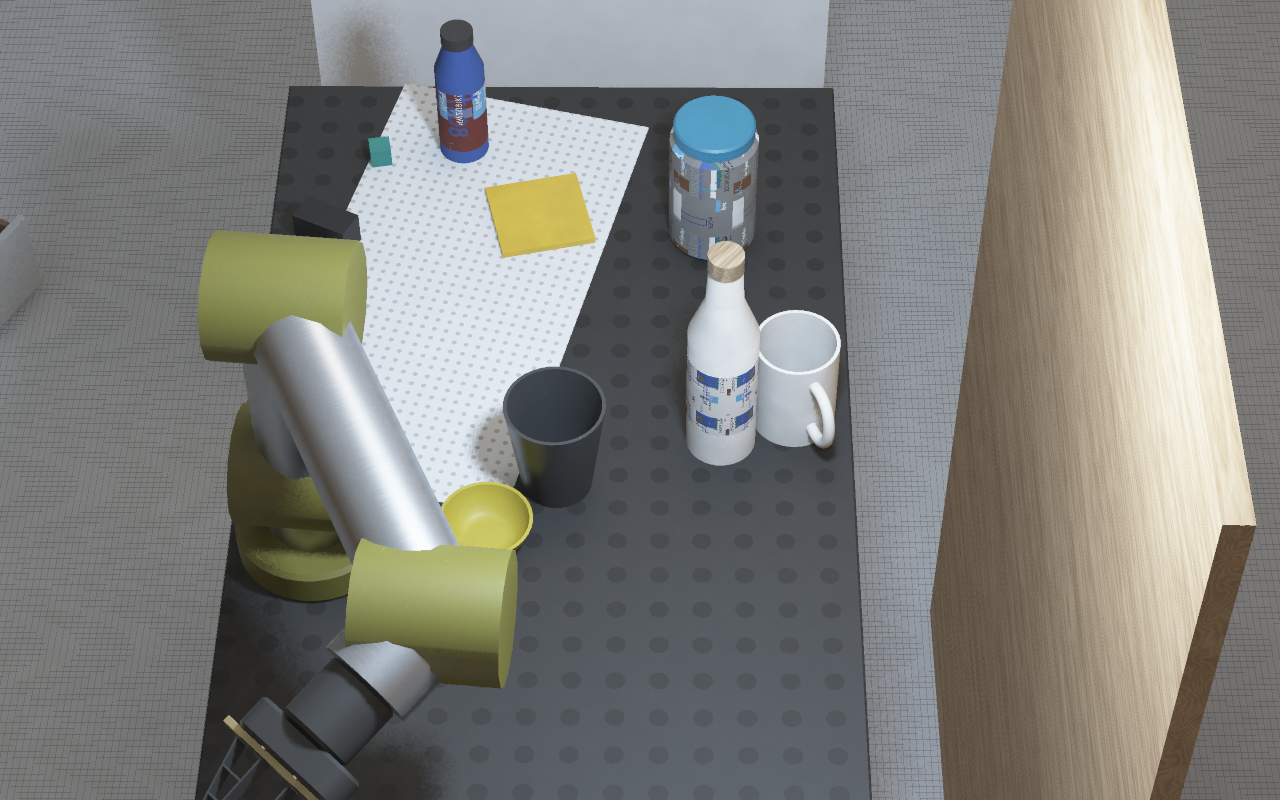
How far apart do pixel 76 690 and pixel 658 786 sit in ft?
4.287

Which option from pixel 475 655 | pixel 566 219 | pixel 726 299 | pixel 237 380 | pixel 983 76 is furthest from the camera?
pixel 983 76

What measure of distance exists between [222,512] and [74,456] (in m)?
0.217

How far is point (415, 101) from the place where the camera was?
2620 millimetres

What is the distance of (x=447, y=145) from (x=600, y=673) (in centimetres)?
60.4

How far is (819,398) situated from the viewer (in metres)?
2.271

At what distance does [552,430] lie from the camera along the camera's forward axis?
2.315m

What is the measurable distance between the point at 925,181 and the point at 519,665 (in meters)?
1.738

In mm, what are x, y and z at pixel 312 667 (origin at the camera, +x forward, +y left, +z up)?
(2195, 264, -216)

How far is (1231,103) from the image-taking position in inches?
152.77

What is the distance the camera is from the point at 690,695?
2177mm

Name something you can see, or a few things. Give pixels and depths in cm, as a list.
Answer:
- cup (555, 433): 231.8 cm
- block (380, 151): 254.8 cm

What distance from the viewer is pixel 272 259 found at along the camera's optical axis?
6.637 feet

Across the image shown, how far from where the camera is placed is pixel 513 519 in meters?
2.281

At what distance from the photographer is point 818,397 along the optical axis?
7.454 feet

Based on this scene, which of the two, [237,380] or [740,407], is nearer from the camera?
[740,407]

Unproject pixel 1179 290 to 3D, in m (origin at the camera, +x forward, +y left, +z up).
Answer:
(1.730, -0.343, 0.070)

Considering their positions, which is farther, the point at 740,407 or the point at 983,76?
the point at 983,76
